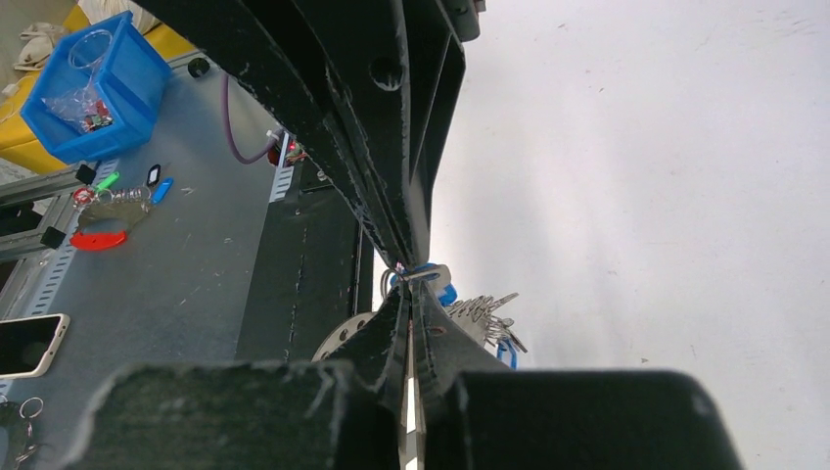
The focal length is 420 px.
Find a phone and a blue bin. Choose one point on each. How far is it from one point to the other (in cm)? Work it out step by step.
Phone: at (32, 335), depth ≈ 54.9 cm
Blue bin: at (133, 73), depth ≈ 71.8 cm
Offset in the image plane ≈ 41.0 cm
Depth offset = 71.8 - 54.9 = 16.9 cm
Total distance = sqrt(offset in the image plane^2 + depth offset^2) = sqrt(41.0^2 + 16.9^2) = 44.3 cm
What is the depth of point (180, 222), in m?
0.586
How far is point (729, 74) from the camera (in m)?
0.435
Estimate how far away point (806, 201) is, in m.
0.352
